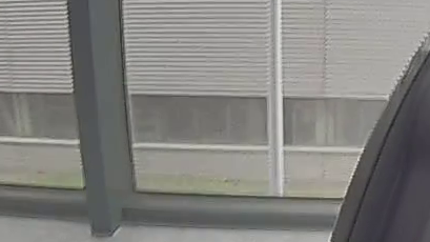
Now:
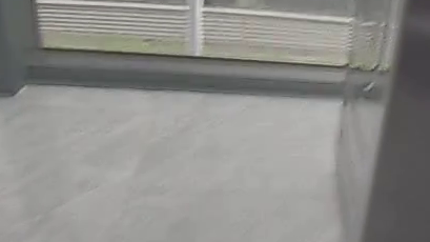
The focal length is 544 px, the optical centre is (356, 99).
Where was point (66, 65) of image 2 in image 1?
[160, 207]
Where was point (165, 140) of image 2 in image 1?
out of view
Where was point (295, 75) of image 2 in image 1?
hidden
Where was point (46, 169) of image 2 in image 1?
out of view
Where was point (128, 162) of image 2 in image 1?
out of view
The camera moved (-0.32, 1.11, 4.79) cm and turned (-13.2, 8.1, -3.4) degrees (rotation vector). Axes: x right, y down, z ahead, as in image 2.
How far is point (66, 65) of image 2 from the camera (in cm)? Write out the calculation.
Match in image 1: (160, 207)
Lens distortion: too large to triangulate
Estimated depth: about 128.4 cm
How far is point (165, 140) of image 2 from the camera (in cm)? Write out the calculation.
Match in image 1: out of view, so can't triangulate
Estimated depth: about 115.3 cm
